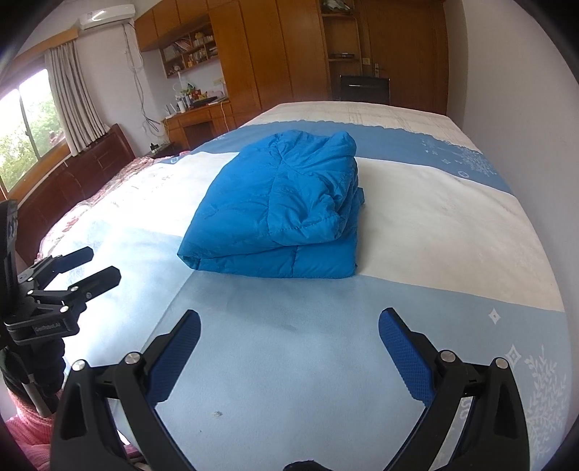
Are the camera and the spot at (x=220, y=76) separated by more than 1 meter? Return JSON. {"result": true}
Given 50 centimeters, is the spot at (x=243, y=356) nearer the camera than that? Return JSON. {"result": true}
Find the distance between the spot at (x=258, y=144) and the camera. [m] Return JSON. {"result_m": 0.380}
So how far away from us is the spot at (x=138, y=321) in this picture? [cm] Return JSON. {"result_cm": 25.7}
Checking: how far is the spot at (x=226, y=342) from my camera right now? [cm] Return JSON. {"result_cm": 22.8}
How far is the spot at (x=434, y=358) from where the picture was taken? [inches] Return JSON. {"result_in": 2.4}
